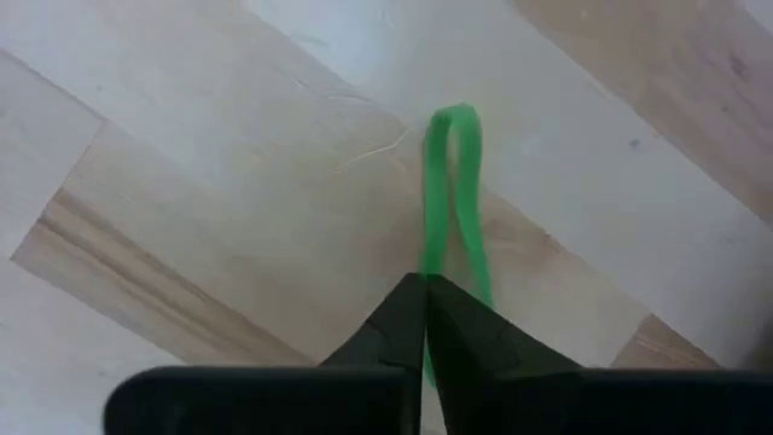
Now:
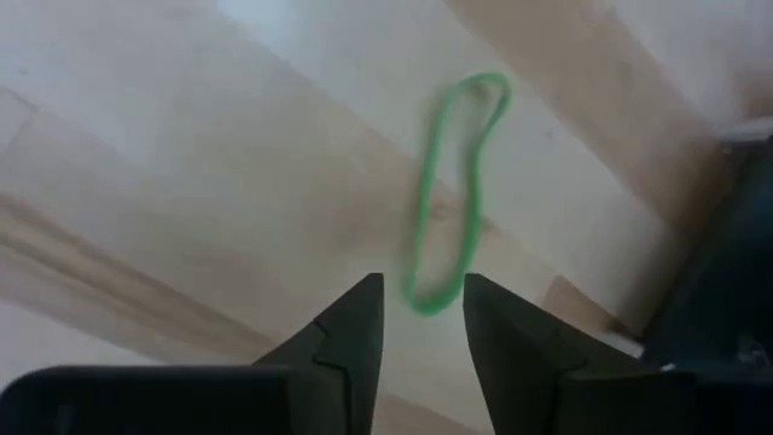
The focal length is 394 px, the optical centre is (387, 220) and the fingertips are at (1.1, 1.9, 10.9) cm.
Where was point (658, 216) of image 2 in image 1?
out of view
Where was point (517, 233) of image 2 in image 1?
[592, 259]
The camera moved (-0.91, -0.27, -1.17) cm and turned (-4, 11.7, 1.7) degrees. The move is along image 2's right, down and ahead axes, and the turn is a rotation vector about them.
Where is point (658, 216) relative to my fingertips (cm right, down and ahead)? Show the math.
In image 1: out of view, so can't triangulate
Depth ≈ 16.3 cm
Right of the camera = (x - centre x) * depth / focal length = (658 - 387) * 16.3 / 394 = 11.2 cm
Down from the camera = (y - centre y) * depth / focal length = (216 - 220) * 16.3 / 394 = -0.2 cm
From the fingertips = (right, down, depth) - fingertips = (11.2, -0.2, 16.3) - (1.1, 1.9, 10.9) = (10.1, -2.1, 5.4) cm
Between the fingers? no
